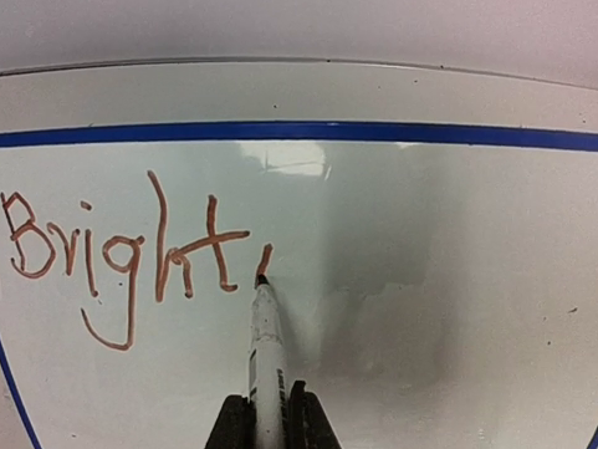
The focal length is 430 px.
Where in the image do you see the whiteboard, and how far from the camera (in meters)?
(438, 271), 0.140 meters

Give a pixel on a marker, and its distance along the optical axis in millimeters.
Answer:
[265,333], 124 millimeters

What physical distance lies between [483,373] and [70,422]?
0.666 ft

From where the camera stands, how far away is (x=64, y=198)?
0.154 meters

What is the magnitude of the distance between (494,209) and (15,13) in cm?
82.6

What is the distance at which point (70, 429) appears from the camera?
0.634 ft

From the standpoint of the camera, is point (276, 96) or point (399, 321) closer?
point (399, 321)

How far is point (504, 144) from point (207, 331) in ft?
0.414

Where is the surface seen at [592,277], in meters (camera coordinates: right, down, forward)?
(0.110, 0.022, 0.135)

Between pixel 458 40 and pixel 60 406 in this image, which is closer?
pixel 60 406

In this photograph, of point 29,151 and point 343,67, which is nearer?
point 29,151

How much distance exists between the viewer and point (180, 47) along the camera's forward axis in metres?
0.601

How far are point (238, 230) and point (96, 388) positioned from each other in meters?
0.114

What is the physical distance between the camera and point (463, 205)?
0.431 feet

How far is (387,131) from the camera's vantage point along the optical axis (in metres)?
0.129

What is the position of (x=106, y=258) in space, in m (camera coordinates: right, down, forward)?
(-0.077, 0.014, 0.160)

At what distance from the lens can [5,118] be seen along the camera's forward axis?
0.532 meters

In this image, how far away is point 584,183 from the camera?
0.124 meters

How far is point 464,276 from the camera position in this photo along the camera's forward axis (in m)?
0.139
